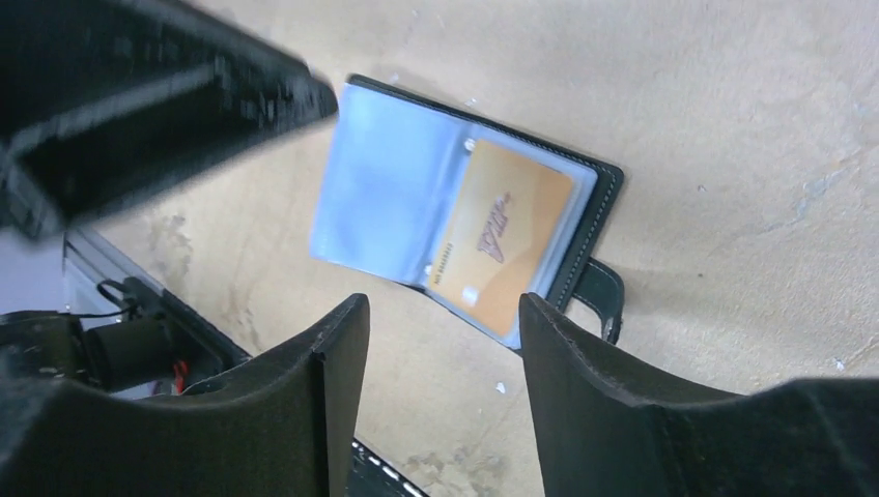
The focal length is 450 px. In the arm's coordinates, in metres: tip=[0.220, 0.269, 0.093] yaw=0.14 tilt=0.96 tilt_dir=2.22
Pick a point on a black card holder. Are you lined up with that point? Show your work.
Black card holder: pixel (587, 282)
Going straight down, the gripper lands at: (537, 274)
Offset right in the image: about 0.021 m
Offset up in the image: about -0.002 m
Image right, in the arm's axes = (cos(yaw), sin(yaw)) = (cos(0.14), sin(0.14)) = (0.990, 0.140)
Image up, in the arm's axes = (-sin(yaw), cos(yaw)) = (-0.140, 0.990)
Move = offset right * image right + offset up * image up = 0.021 * (0.990, 0.140) + (-0.002) * (-0.140, 0.990) = (0.021, 0.001) m
Target = tip + move = (0.220, 0.269) + (0.021, 0.001) = (0.241, 0.270) m
Distance to move = sqrt(0.021^2 + 0.001^2) = 0.021 m
Lined up (within 0.02 m)? 0.021 >= 0.02, so no
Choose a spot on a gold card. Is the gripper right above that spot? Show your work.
Gold card: pixel (514, 194)
Going straight down, the gripper lands at: (537, 274)
Offset right in the image: about -0.012 m
Offset up in the image: about 0.038 m
Image right, in the arm's axes = (cos(yaw), sin(yaw)) = (cos(0.14), sin(0.14)) = (0.990, 0.140)
Image up, in the arm's axes = (-sin(yaw), cos(yaw)) = (-0.140, 0.990)
Move = offset right * image right + offset up * image up = -0.012 * (0.990, 0.140) + 0.038 * (-0.140, 0.990) = (-0.017, 0.036) m
Target = tip + move = (0.220, 0.269) + (-0.017, 0.036) = (0.203, 0.305) m
Distance to move = sqrt((-0.017)^2 + 0.036^2) = 0.040 m
Lined up (within 0.02 m)? 0.040 >= 0.02, so no
